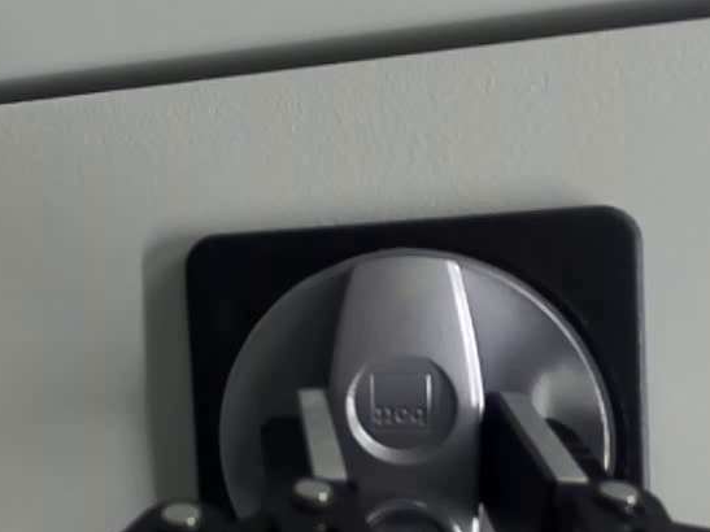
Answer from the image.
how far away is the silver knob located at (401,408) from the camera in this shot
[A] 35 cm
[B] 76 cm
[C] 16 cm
C
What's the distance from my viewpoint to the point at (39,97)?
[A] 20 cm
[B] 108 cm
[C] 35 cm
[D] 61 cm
A
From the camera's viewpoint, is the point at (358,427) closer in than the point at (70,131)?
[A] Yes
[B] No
A
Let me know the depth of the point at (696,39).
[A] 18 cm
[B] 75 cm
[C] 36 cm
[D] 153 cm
A
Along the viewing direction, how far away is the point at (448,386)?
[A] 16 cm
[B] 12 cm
A
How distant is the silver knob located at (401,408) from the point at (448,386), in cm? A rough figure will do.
1 cm
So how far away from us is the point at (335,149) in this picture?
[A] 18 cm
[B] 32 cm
A
